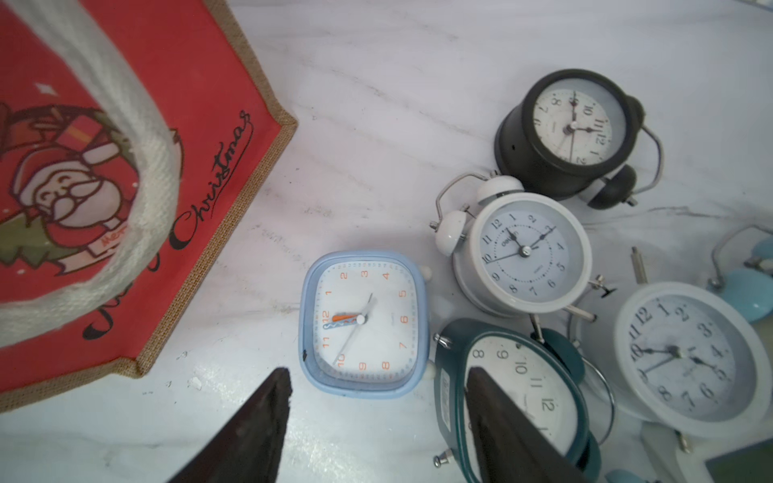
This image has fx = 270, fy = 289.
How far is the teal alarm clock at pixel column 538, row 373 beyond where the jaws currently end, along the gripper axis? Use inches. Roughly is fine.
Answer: 2 inches
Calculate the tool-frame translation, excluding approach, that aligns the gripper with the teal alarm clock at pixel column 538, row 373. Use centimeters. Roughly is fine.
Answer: 10 centimeters to the right, then 6 centimeters down
